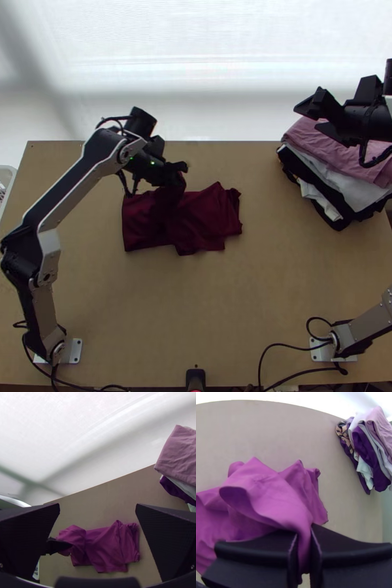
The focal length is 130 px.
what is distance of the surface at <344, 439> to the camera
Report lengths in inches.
~15.9 inches

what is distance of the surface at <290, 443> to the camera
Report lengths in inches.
~12.4 inches

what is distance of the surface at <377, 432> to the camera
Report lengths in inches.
~11.3 inches

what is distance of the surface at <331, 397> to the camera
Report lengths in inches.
~15.3 inches

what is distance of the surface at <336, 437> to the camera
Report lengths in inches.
~16.5 inches

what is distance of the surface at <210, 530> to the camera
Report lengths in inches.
~7.7 inches

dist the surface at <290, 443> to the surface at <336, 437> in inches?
~8.3 inches

